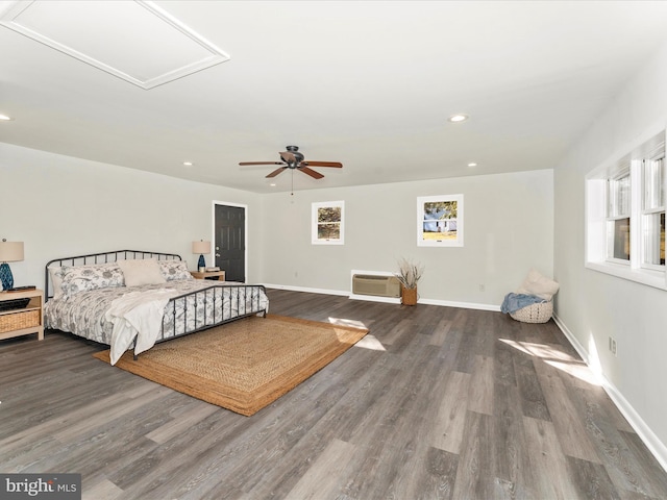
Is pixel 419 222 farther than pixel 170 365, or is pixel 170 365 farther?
pixel 419 222

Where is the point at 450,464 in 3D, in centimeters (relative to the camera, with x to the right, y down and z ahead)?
(68, 125, 182)

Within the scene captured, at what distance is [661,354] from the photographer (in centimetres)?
192

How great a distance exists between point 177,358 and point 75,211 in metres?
3.23

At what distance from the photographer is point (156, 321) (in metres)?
3.44

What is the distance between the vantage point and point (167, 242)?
603cm

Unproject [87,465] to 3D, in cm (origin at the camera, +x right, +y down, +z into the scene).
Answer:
(-141, 123, 179)

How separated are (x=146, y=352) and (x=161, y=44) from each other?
10.2 feet

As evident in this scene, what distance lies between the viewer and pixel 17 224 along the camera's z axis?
4.22 metres

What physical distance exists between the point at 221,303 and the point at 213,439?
2458 mm

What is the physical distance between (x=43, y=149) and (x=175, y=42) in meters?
3.91

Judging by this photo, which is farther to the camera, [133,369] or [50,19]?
[133,369]

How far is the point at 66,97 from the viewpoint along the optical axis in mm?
2684

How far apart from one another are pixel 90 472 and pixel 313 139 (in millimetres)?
3426

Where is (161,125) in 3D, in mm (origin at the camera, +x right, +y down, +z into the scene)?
(-1847, -1333, 3344)

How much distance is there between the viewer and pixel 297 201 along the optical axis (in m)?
7.78

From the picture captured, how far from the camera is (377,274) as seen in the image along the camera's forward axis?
6.79m

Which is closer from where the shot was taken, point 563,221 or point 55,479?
point 55,479

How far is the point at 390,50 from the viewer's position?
6.57ft

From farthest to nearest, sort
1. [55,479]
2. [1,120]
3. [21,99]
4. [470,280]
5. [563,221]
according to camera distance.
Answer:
[470,280], [563,221], [1,120], [21,99], [55,479]

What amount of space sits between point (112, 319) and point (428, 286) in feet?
17.2

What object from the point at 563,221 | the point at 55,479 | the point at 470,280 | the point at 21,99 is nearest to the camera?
the point at 55,479

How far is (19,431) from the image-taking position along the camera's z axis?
6.88 ft
